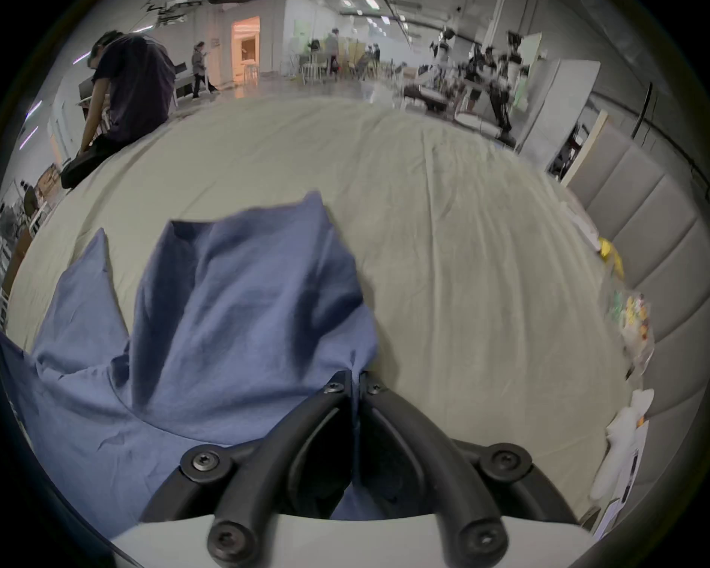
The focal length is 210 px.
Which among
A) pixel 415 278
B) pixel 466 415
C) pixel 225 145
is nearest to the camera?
pixel 466 415

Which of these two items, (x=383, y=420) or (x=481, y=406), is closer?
(x=383, y=420)

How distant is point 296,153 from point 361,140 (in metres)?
0.112

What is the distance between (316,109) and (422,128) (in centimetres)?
25.2

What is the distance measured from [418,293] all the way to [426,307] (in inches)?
0.50

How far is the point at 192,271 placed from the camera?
13.4cm

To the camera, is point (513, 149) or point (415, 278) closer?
point (415, 278)

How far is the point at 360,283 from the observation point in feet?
0.506

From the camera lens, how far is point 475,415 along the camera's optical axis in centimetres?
11.4

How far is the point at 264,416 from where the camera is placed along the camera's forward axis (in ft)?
0.317

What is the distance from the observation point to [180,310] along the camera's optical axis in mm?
119

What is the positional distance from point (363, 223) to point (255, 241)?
9.4cm

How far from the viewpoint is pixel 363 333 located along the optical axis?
0.413 ft

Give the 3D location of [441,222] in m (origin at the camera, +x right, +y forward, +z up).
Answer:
(0.090, 0.204, 0.064)

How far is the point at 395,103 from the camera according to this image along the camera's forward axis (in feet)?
8.388

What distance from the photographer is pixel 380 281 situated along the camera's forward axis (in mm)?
157

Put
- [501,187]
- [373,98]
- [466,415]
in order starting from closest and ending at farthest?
[466,415], [501,187], [373,98]

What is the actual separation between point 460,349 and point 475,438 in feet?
0.220

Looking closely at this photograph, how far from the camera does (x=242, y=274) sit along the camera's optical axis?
5.38 inches

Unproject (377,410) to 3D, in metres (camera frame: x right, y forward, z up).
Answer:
(0.009, 0.073, -0.049)

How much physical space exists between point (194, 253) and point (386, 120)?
45.5cm

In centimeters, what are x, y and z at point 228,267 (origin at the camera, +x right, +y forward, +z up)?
(-9.2, 13.8, 1.2)

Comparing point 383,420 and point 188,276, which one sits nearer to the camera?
point 383,420
